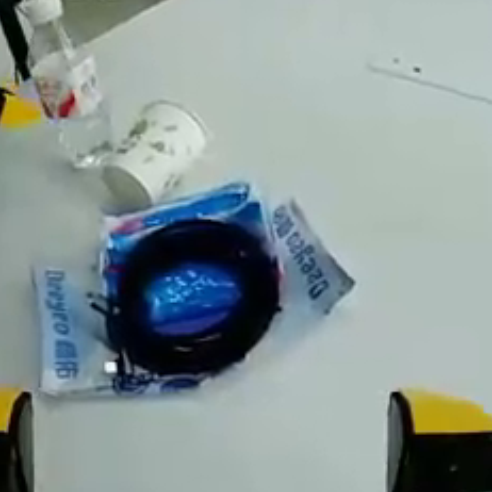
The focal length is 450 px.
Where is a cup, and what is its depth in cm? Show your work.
Pixel: (169, 135)
Edges: (112, 201), (190, 110)
Apparent size = √((190 − 112)² + (201 − 110)²) = 120 px
Physical size ≈ 10.2 cm
Depth = focal length × physical size / apparent size = 450 × 10.2 / 120 = 38.2 cm
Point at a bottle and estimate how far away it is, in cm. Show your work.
Pixel: (64, 75)
Edges: (36, 91), (95, 71)
Apparent size = √((95 − 36)² + (91 − 71)²) = 62 px
Physical size ≈ 5.8 cm
Depth = focal length × physical size / apparent size = 450 × 5.8 / 62 = 42.1 cm
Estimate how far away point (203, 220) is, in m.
0.33
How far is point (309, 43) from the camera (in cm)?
59.1
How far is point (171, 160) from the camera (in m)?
0.37
